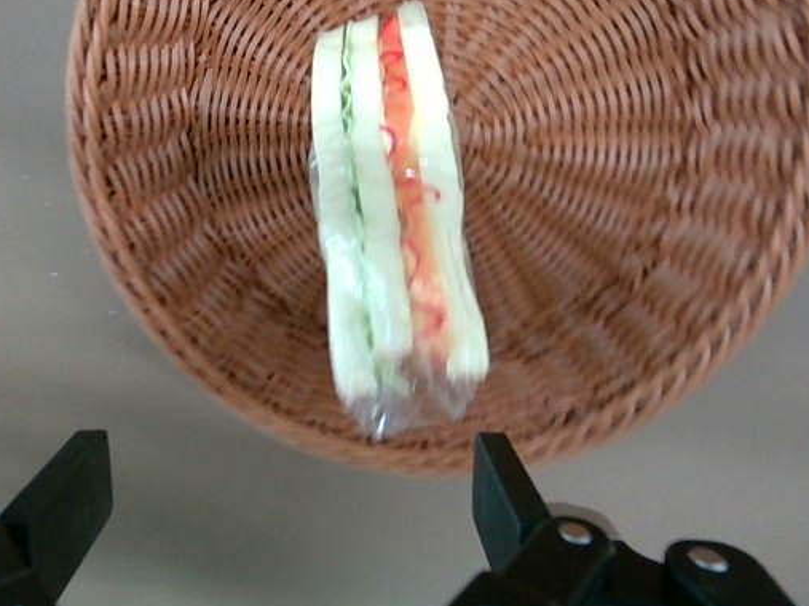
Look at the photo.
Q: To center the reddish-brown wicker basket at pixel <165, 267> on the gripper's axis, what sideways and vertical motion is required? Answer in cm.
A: You'd move 6.6 centimetres left and 2.2 centimetres up.
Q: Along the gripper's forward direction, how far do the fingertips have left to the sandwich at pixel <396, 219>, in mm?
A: Approx. 49 millimetres.
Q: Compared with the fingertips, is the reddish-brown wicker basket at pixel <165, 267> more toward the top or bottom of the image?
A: The reddish-brown wicker basket at pixel <165, 267> is nearer the top of the image than the fingertips.
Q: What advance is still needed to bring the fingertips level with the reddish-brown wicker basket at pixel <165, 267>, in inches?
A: Estimated 4.6 inches.
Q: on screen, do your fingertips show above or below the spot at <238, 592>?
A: The fingertips appear above the spot at <238, 592> in the image.
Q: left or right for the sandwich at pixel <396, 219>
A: Going by the photo, right.
